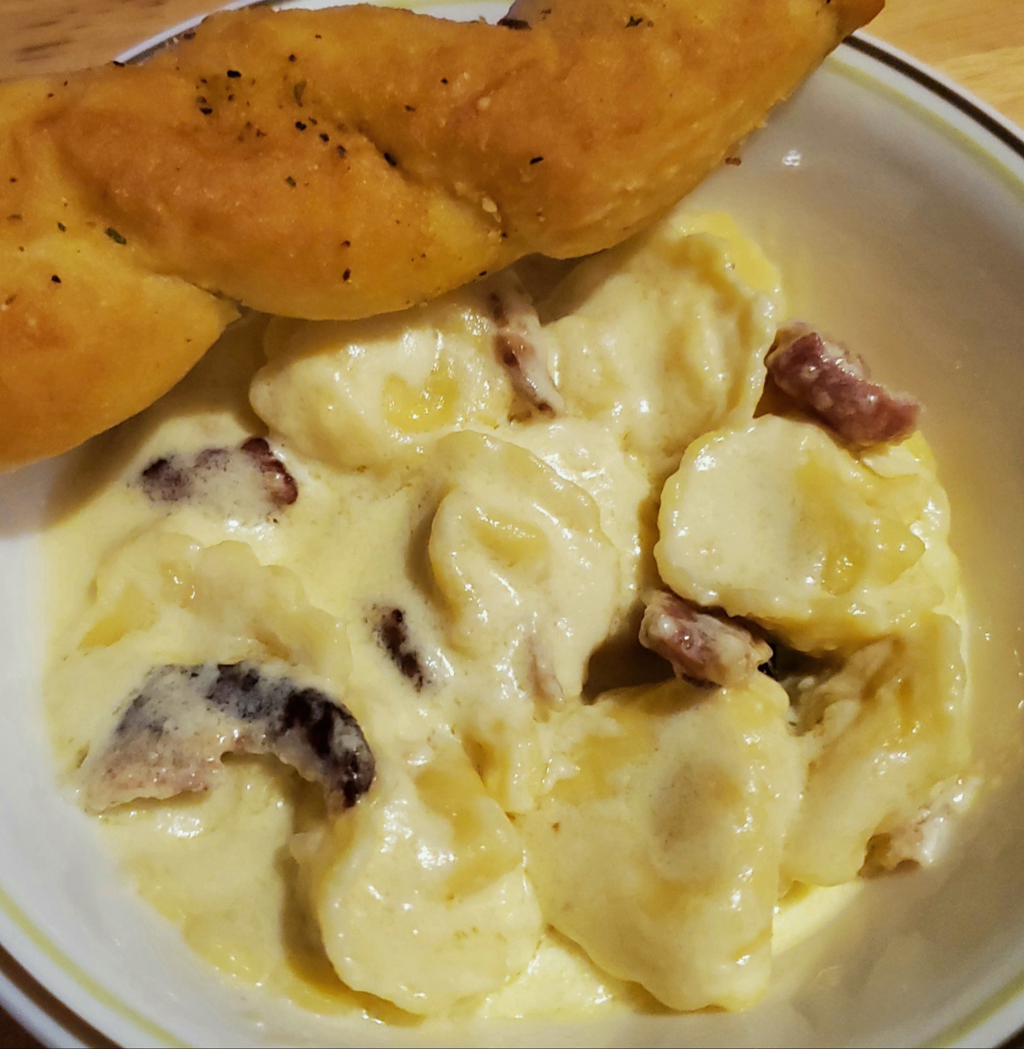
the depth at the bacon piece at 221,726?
212 mm
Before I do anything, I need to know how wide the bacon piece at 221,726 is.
17 mm
